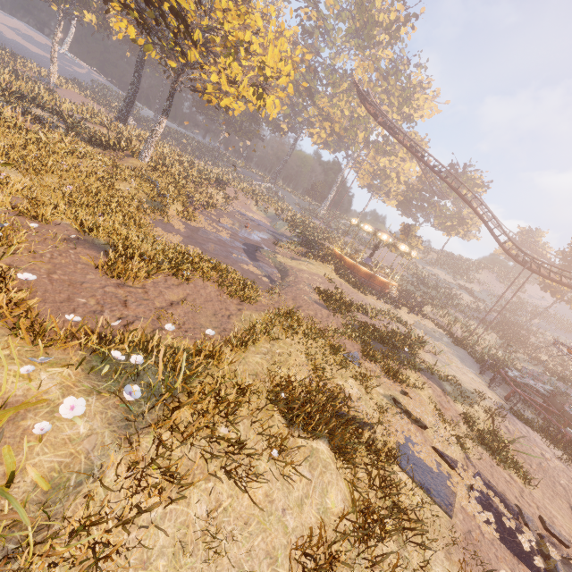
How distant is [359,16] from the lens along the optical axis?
166 feet

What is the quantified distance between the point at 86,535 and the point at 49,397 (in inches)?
66.3

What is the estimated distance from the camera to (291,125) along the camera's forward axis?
72.5 meters

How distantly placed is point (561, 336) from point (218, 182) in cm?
5712

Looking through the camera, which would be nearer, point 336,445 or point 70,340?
point 70,340

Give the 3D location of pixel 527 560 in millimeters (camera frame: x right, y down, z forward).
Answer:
(5095, 5792, 6027)

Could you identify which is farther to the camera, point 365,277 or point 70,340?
point 365,277

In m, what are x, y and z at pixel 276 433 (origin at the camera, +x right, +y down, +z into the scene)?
(-0.16, 2.54, 4.94)

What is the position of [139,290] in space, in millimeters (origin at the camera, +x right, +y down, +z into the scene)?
(-3764, 127, 7367)

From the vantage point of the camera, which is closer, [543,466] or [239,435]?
[239,435]

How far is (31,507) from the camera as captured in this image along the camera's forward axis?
278cm

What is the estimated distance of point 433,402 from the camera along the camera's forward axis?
10.4 m

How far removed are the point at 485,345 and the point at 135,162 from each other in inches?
1394

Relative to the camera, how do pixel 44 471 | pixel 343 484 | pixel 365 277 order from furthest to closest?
pixel 365 277 > pixel 343 484 > pixel 44 471

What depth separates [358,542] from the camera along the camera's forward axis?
14.5 feet

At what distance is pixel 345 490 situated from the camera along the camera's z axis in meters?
5.23

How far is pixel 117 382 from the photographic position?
4348 mm

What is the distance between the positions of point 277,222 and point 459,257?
54.1 metres

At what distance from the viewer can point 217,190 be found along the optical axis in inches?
1293

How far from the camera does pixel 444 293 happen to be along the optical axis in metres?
45.3

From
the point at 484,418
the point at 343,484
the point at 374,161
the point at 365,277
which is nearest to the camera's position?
the point at 343,484

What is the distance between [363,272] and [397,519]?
963 inches

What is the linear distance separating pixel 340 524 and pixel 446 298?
43.9 meters
